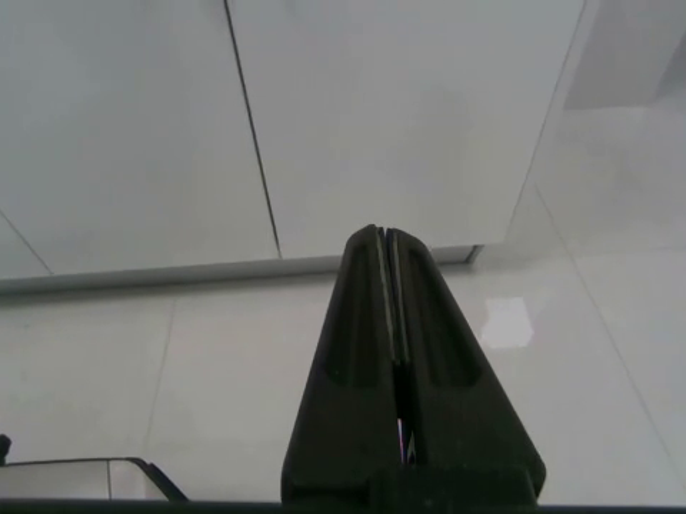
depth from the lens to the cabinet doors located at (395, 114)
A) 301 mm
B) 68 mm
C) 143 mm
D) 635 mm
D) 635 mm
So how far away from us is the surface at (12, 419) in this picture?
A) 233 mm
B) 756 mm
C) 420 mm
B) 756 mm
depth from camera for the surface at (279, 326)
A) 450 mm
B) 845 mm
B) 845 mm
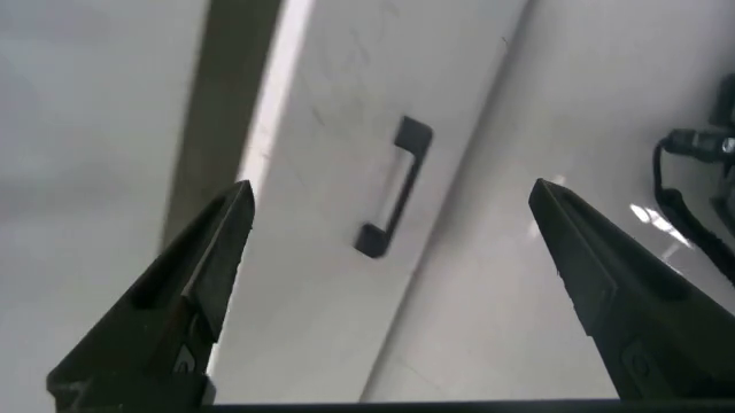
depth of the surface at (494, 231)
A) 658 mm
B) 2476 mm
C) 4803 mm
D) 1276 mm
A) 658 mm
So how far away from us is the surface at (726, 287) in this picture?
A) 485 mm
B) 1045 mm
A) 485 mm
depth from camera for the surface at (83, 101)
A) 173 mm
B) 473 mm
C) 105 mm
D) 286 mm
A) 173 mm
